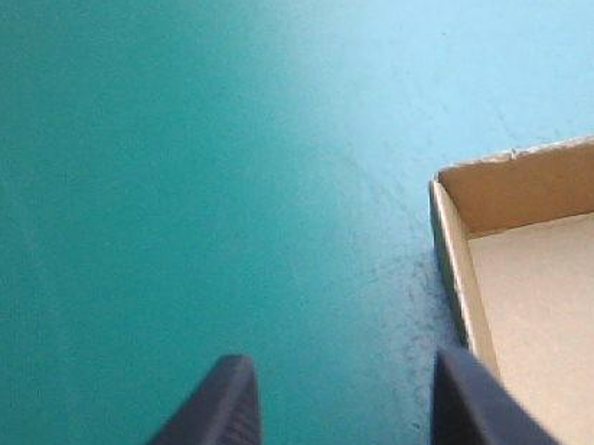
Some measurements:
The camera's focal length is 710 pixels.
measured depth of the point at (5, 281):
19.0 inches
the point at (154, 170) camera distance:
19.1 inches
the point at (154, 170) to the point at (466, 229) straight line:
8.3 inches
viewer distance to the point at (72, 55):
20.8 inches
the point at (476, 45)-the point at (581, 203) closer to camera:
the point at (581, 203)
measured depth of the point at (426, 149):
17.7 inches
